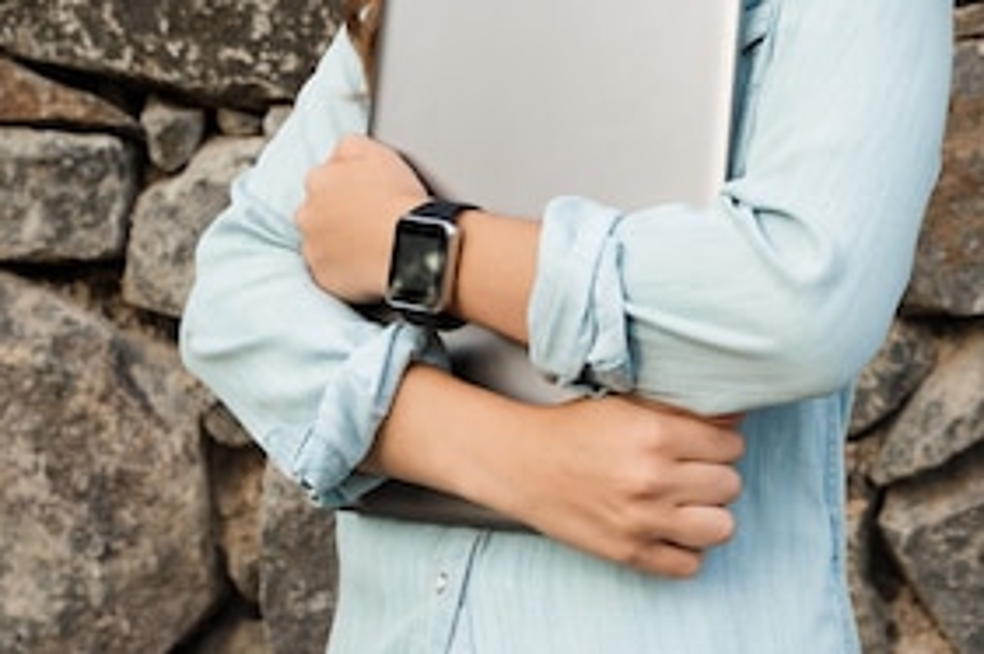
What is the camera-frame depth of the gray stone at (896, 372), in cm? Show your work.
Edge pixels: (921, 328), (854, 439)
Real span across the line of sight ≈ 12.6 cm
Span in the image = √((921 − 854)² + (439 − 328)²) = 130 px
Focal length ≈ 2210 px
Depth = focal length × real span / span in the image = 2210 × 12.6 / 130 = 214.2 cm
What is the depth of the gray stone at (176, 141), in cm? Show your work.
Edge pixels: (166, 101), (166, 175)
Real span across the line of sight ≈ 7.5 cm
Span in the image = 175 − 101 = 74 px
Depth = focal length × real span / span in the image = 2210 × 7.5 / 74 = 224.0 cm
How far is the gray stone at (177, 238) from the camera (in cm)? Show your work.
Edge pixels: (221, 137), (137, 309)
Real span across the line of sight ≈ 19.5 cm
Span in the image = √((221 − 137)² + (309 − 137)²) = 191 px
Depth = focal length × real span / span in the image = 2210 × 19.5 / 191 = 225.6 cm
